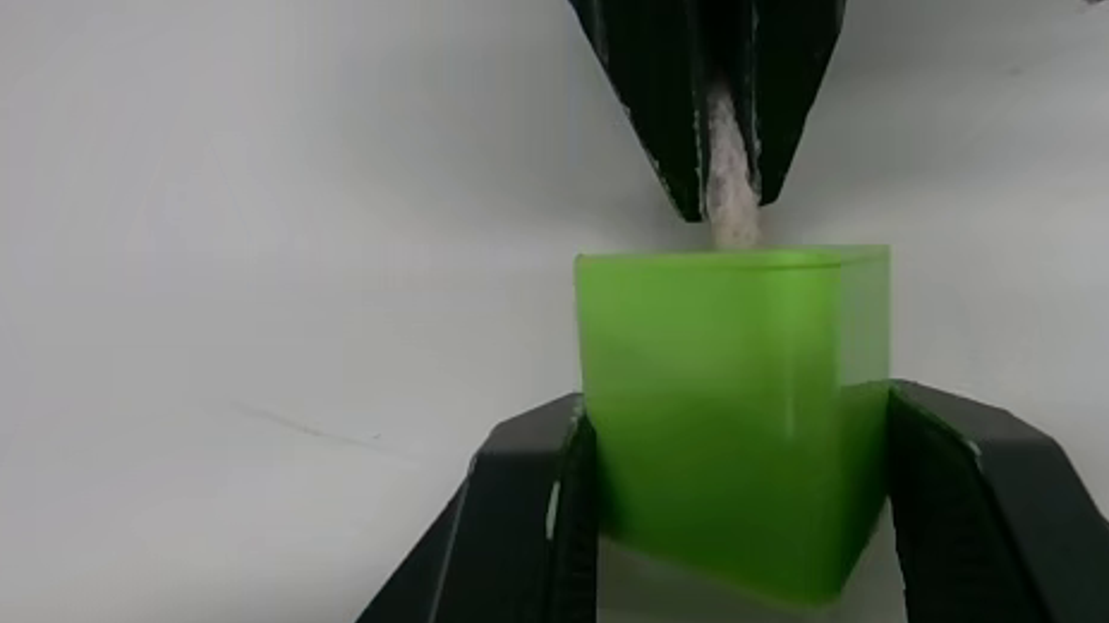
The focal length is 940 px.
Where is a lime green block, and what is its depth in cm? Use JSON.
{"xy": [734, 418], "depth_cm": 8.0}
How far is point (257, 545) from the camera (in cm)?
10.0
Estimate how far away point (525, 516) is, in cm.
7.1
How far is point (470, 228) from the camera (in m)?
0.11
